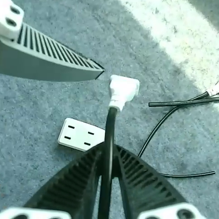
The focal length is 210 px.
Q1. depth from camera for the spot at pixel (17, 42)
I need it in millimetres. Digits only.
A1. 113

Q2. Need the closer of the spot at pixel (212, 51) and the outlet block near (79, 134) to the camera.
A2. outlet block near (79, 134)

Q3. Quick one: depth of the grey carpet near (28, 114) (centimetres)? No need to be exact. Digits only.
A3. 24

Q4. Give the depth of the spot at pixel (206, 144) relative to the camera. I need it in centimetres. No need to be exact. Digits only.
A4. 24

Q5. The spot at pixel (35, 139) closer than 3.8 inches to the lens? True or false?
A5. false

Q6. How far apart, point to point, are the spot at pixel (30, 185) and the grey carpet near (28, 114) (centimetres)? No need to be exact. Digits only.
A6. 8

